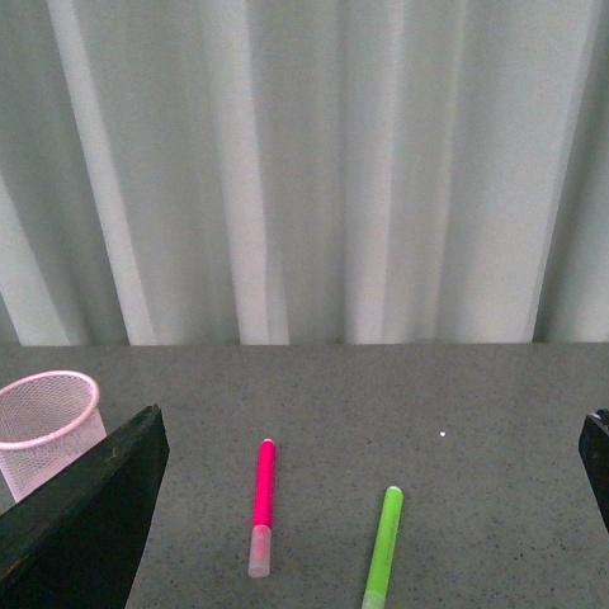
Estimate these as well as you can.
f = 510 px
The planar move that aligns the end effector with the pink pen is 6.0 cm left and 27.6 cm down.
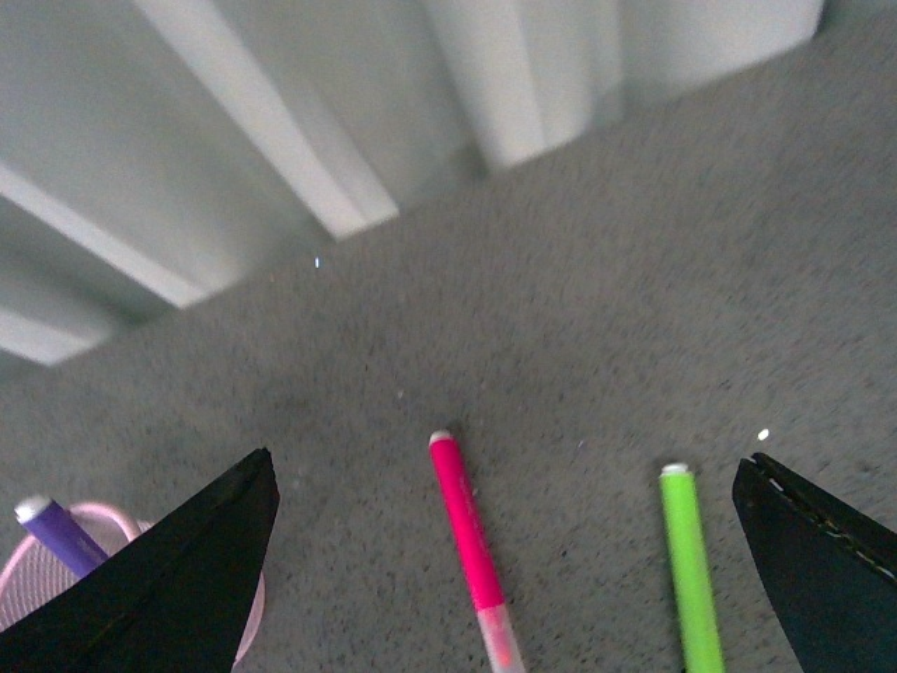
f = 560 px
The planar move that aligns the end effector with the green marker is 10.2 cm right and 16.5 cm down.
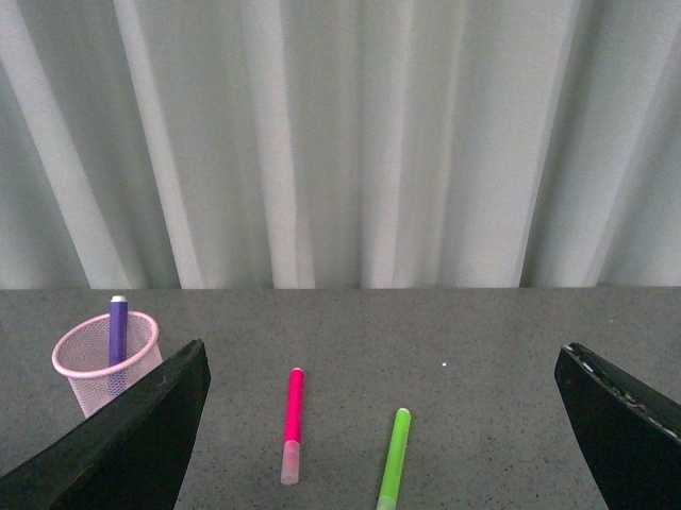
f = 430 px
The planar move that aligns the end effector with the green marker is 5.2 cm right and 27.5 cm down.
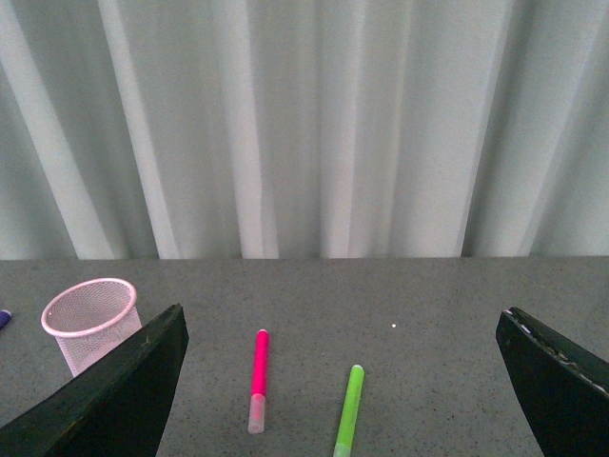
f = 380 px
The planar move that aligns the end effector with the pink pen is 5.9 cm left and 27.6 cm down.
